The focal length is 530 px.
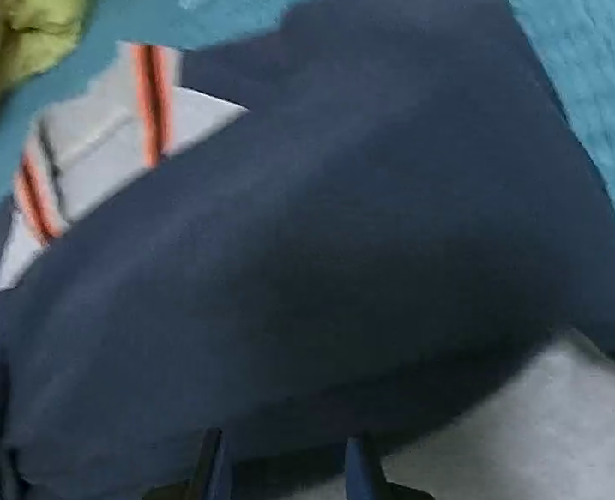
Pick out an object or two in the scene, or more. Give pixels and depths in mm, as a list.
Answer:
- navy sleeve [323, 236]: 184 mm

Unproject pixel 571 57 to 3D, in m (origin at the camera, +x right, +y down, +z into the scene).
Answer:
(0.109, -0.082, 0.189)

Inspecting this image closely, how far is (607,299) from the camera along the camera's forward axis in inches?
5.60

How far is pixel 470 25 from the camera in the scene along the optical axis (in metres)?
0.194

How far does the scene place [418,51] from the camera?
0.198 metres

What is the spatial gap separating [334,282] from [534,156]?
80 mm

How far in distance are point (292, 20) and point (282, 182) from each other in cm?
11.3

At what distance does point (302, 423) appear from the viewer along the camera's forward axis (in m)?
0.177

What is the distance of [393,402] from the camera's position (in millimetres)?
169

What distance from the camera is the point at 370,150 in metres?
0.185

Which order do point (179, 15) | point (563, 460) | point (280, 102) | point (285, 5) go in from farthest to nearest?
point (179, 15), point (285, 5), point (280, 102), point (563, 460)

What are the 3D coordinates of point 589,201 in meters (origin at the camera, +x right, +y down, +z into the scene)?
(0.089, -0.017, 0.151)

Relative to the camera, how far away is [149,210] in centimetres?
22.9

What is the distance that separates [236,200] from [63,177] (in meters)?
0.162

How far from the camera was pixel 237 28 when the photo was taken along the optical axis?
282mm

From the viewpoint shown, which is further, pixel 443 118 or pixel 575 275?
pixel 443 118

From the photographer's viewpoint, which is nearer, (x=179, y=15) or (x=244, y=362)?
(x=244, y=362)

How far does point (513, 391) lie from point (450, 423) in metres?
0.024
